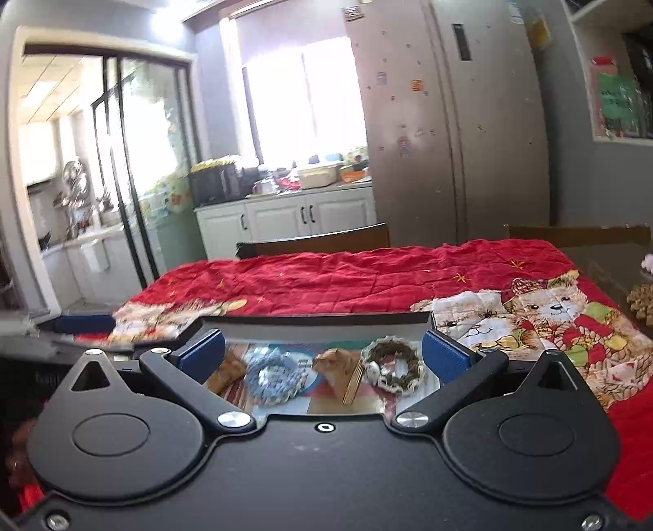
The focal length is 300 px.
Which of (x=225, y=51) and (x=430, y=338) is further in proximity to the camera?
(x=225, y=51)

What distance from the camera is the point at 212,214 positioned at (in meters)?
2.14

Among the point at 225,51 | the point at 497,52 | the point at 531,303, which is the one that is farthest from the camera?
the point at 225,51

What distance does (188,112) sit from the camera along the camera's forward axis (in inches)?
86.36

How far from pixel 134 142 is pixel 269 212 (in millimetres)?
1122

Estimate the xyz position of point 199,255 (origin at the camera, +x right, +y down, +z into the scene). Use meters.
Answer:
(-1.022, -0.009, 2.350)

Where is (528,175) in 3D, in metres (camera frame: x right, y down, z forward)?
(0.979, -0.389, 1.185)

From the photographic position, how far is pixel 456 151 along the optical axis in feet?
4.13

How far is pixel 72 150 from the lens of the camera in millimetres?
2757

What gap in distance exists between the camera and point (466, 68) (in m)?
1.10

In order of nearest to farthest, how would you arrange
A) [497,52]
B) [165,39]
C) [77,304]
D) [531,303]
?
1. [531,303]
2. [497,52]
3. [165,39]
4. [77,304]

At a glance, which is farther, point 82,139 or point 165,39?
point 82,139

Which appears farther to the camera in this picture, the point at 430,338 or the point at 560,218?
the point at 560,218

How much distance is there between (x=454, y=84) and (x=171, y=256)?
214.6cm

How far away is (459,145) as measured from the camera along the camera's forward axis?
124.4cm

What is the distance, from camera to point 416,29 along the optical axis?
1.09 metres

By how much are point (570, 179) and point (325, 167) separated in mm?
1509

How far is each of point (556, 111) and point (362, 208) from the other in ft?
4.16

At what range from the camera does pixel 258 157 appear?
239.1 cm

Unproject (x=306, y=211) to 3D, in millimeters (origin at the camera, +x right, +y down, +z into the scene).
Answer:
(-113, -289, 1938)

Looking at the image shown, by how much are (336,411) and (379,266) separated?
35.9 cm

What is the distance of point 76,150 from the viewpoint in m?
2.80

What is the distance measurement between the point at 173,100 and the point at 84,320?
254.8cm
